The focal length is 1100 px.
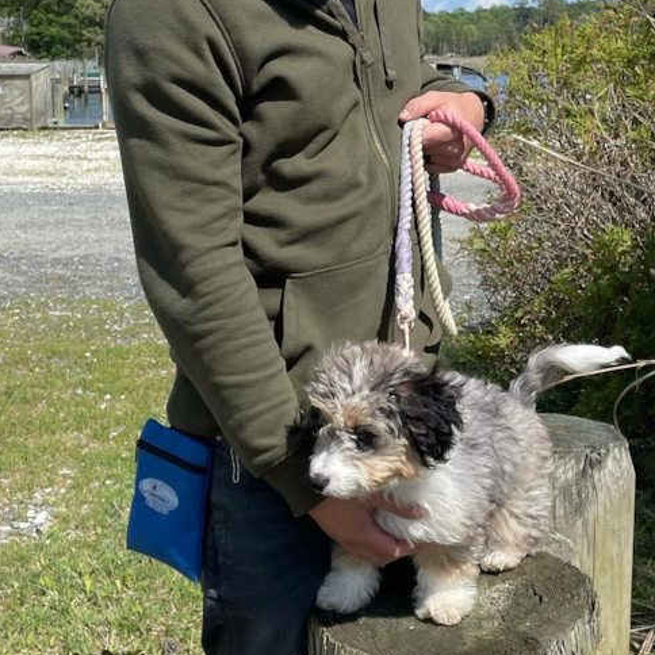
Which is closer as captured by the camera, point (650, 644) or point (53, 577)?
point (650, 644)

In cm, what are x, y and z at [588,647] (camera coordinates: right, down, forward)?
(58, 71, 245)

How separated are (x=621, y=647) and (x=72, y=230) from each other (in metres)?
13.6

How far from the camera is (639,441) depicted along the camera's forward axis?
5.82 m

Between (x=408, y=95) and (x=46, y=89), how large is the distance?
33094 millimetres

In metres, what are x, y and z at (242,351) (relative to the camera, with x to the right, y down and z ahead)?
(-0.18, 0.05, 2.38)

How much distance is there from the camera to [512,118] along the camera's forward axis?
7.31 meters

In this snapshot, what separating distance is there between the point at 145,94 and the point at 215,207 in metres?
0.28

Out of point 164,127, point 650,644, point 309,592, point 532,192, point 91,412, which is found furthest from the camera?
point 91,412

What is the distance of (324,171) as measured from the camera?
2.52 meters

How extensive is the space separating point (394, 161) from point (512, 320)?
3.97 metres

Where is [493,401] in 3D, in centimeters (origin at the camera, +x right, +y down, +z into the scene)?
(44, 19, 287)

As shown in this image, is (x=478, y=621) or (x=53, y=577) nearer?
(x=478, y=621)

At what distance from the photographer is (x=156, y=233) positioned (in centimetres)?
235

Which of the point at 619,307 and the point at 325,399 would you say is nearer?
the point at 325,399

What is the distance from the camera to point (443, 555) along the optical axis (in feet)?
8.31

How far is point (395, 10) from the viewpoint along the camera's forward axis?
2.80 meters

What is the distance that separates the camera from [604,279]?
18.7ft

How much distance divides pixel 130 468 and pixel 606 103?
3628 mm

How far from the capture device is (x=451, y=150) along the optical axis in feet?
9.26

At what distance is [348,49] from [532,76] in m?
4.94

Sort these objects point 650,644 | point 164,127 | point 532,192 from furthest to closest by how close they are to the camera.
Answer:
point 532,192 > point 650,644 > point 164,127

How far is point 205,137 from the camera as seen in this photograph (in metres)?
2.33
